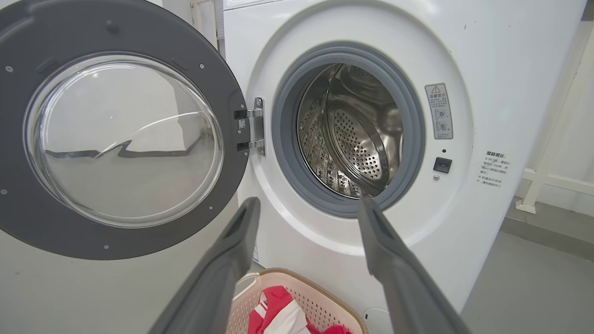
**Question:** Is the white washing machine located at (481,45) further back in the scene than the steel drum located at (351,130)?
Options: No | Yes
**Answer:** No

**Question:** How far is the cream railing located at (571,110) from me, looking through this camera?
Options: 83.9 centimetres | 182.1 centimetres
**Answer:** 83.9 centimetres

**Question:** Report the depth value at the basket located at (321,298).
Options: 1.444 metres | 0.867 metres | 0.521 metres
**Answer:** 0.521 metres

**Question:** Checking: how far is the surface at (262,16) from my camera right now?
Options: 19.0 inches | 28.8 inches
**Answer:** 19.0 inches

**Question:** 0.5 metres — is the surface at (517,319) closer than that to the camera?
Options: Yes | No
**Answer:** No

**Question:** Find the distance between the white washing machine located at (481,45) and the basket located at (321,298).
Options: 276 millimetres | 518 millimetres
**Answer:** 518 millimetres

